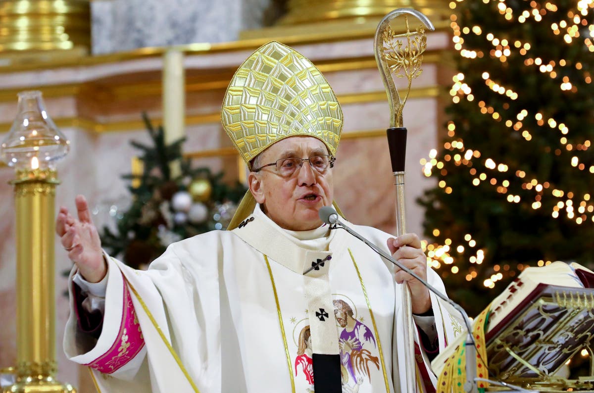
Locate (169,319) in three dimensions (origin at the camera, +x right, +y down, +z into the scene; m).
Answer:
(-0.43, 0.41, 6.58)

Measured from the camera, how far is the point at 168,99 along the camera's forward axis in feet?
44.5

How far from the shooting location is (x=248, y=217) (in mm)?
7531

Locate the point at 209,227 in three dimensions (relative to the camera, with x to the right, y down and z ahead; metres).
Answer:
(-0.55, 0.20, 12.24)

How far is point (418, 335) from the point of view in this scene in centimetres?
670

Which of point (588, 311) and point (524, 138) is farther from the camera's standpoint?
point (524, 138)

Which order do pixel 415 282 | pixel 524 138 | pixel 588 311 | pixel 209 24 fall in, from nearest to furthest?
pixel 588 311
pixel 415 282
pixel 524 138
pixel 209 24

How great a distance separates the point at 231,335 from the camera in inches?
269

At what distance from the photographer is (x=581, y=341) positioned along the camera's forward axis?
5.69 meters

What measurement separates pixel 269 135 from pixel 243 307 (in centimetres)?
77

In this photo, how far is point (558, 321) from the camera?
531 cm

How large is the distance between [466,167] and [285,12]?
4747mm

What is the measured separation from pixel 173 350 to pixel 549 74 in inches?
209

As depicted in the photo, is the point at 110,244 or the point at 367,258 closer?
the point at 367,258

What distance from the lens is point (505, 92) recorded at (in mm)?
11398

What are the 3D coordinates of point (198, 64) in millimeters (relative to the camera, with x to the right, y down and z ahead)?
(-703, -943, 13961)

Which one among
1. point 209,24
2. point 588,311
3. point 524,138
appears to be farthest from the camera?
point 209,24

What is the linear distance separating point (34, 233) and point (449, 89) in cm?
501

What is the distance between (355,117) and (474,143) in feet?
6.66

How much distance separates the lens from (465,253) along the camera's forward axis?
1129 centimetres

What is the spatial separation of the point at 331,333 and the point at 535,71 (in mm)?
4821

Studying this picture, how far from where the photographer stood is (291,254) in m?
7.18
